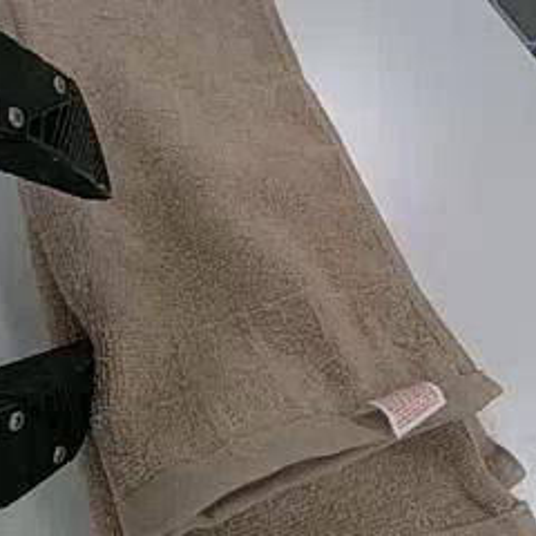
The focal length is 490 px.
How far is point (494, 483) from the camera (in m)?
0.20
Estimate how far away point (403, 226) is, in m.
0.29
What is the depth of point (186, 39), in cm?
30.9
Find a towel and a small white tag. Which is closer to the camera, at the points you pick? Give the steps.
Towel: at (228, 278), depth ~ 22.5 cm
Small white tag: at (416, 400), depth ~ 19.9 cm
Depths: 19.9 < 22.5
Closer: small white tag
